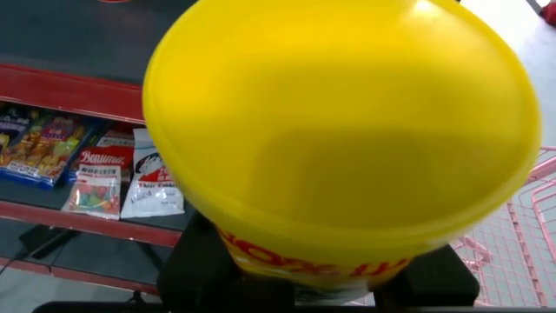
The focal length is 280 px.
- Tell me which of the spot at <75, 49> and the spot at <133, 272> is more distant from the lens.
= spot at <133, 272>
- In this picture, how far from the camera is the spot at <93, 249> in cm? Digits only.
= 97.1
- depth of the spot at <59, 234>
Answer in cm. Digits only.
= 95.5
- How far are the spot at <61, 293> and the spot at <91, 228> from each other in cm? Digits only.
= 52.9
- How far do you reckon the spot at <75, 49> is from the spot at <59, 234> in cm? Digits only.
= 90.7
- What's the camera depth reading for the spot at <61, 293> in cm? Digits only.
= 96.2
- The spot at <91, 228> further away than the spot at <82, 98>?
= Yes
- Say how far the spot at <133, 272> is from the spot at <82, 98>. Answer in cm. Digits only.
= 83.7
